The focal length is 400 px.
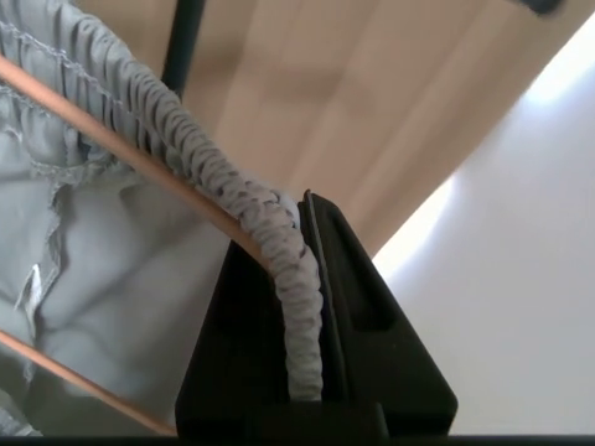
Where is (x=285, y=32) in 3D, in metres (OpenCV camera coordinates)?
(-0.017, -0.265, 0.566)

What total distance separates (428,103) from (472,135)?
0.141 m

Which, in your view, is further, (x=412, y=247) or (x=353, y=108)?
(x=412, y=247)

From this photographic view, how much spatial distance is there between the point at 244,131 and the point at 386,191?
42.1 centimetres

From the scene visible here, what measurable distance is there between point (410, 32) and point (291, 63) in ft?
0.671

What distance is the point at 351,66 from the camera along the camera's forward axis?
0.671m

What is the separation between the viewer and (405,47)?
0.685 meters

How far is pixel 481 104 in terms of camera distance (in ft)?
2.737

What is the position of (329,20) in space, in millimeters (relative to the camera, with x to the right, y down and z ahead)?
(44, -287, 581)

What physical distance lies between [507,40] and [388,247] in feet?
1.753

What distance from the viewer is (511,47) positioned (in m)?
0.751

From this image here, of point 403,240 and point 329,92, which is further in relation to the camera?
point 403,240

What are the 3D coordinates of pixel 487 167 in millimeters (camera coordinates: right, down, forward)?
(395, -115, 886)

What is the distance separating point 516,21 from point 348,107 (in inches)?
11.78

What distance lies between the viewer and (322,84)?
0.679 m

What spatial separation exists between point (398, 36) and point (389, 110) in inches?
6.02

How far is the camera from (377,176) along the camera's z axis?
3.039 ft

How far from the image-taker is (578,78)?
0.755 metres

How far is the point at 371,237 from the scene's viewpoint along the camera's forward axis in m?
1.080

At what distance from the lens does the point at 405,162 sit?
90.5 centimetres
